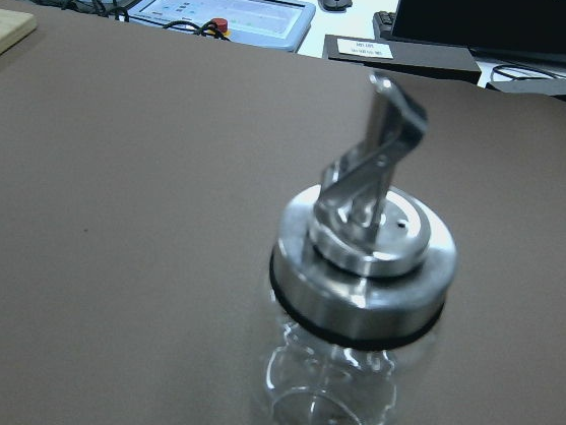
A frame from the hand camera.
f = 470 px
Q: What is the distance between the surface at x=173, y=347 and the surface at x=377, y=249, measured point to point? Roughly is fine. Answer in a sentence.
A: The straight-line distance between the surface at x=173, y=347 and the surface at x=377, y=249 is 197 mm.
Q: What is the distance between the surface at x=543, y=131 and the surface at x=212, y=235, measured point to point? Roughly is fine. Answer in a sentence.
A: The straight-line distance between the surface at x=543, y=131 and the surface at x=212, y=235 is 376 mm.
Q: What is the distance between the surface at x=406, y=245 and the surface at x=501, y=303, measured point to point? Roughly is fine. Answer in a sentence.
A: The straight-line distance between the surface at x=406, y=245 and the surface at x=501, y=303 is 244 mm.
Q: From this vantage point, how far off is the surface at x=530, y=357? Roughly is fine. Answer in a sentence.
A: Measured from the camera, the surface at x=530, y=357 is 295 mm away.
Q: Quick one: depth of the surface at x=406, y=245? Roughly is fine. Answer in a sentence.
A: The surface at x=406, y=245 is at a depth of 120 mm.
Q: Give me the depth of the surface at x=501, y=303. Roughly is fine. Answer in a sentence.
A: In camera coordinates, the surface at x=501, y=303 has a depth of 324 mm.
